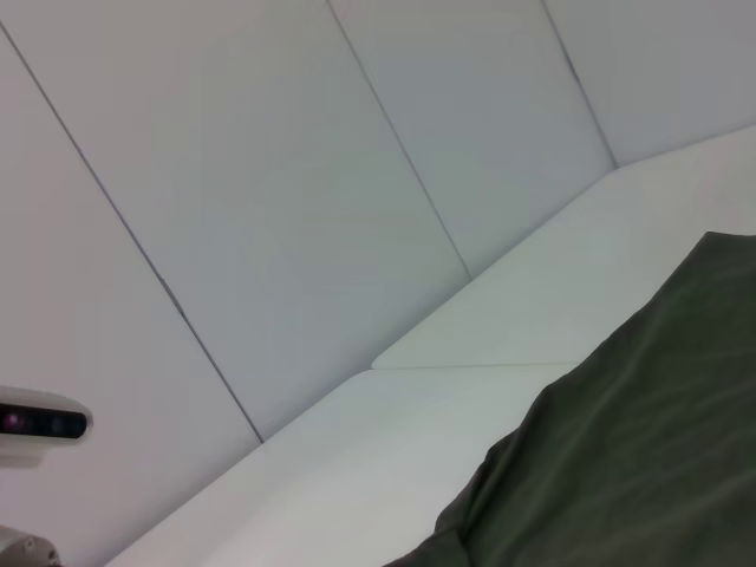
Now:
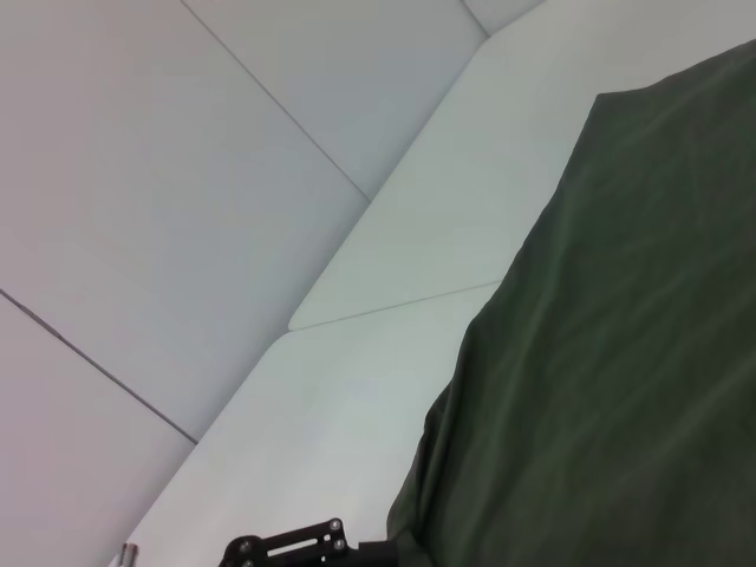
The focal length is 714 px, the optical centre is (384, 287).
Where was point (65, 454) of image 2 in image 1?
[156, 414]
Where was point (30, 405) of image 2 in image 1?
[142, 363]
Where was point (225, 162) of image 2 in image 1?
[358, 209]
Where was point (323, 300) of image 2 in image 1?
[409, 350]
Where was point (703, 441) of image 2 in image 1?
[730, 506]
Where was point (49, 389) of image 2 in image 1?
[161, 354]
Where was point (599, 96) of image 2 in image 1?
[708, 233]
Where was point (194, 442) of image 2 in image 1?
[261, 441]
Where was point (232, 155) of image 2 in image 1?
[366, 205]
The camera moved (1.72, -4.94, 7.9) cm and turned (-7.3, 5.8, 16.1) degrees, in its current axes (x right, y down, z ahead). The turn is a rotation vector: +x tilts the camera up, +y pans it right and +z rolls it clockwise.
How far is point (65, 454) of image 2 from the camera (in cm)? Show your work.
In image 1: (156, 414)
Lens distortion: small
With the camera's turn undone = (156, 414) rotated by (7.3, -5.8, -16.1) degrees = (113, 395)
Shift in y = 395 - 454 = -59 px
Pixels from centre = 395 - 287 = 108 px
Depth = (focal length * move down - pixels from centre * move ahead) / shift = (714 * (-4.94) - 108 * 7.9) / (-59) = (-3527.16 - 853.2) / (-59) = -4380.36 / (-59) = 74.2 cm
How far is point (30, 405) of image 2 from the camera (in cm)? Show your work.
In image 1: (142, 363)
Lens distortion: small
With the camera's turn undone = (142, 363) rotated by (7.3, -5.8, -16.1) degrees = (82, 350)
Shift in y = 350 - 405 = -55 px
Pixels from centre = 350 - 287 = 63 px
Depth = (focal length * move down - pixels from centre * move ahead) / shift = (714 * (-4.94) - 63 * 7.9) / (-55) = (-3527.16 - 497.7) / (-55) = -4024.86 / (-55) = 73.2 cm
